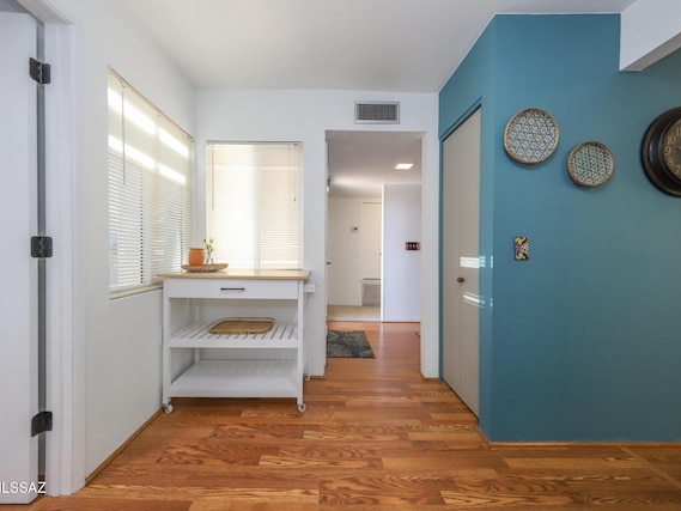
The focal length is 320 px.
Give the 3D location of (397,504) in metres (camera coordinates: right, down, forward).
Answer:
(0.26, 1.13, 1.47)

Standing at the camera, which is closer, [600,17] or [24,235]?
[24,235]

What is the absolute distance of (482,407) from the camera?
2038 mm

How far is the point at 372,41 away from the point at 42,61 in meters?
1.81

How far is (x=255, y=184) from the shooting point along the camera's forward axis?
2824 mm

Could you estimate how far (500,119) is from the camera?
1.91 m

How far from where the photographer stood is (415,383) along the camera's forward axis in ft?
9.25

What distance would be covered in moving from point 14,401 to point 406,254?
4.47m

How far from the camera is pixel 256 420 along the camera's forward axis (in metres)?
2.14

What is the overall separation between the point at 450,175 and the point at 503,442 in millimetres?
1888

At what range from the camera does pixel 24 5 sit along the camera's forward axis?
125cm

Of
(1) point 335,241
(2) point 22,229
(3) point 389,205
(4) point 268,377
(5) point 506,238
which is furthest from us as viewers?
(1) point 335,241

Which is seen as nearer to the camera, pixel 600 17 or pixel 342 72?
pixel 600 17

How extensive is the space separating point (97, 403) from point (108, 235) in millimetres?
860

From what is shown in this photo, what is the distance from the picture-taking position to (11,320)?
4.33ft

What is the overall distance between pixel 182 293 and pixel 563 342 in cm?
241

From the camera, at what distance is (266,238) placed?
285cm

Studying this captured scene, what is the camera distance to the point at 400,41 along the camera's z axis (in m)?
2.14

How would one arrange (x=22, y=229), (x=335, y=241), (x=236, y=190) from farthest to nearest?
(x=335, y=241)
(x=236, y=190)
(x=22, y=229)

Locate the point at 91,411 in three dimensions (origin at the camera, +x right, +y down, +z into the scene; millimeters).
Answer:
(-1226, 765, 1506)

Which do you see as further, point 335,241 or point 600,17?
point 335,241

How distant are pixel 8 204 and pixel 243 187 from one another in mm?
1658

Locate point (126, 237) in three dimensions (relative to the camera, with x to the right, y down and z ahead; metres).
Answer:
(-1.27, -0.11, 1.82)
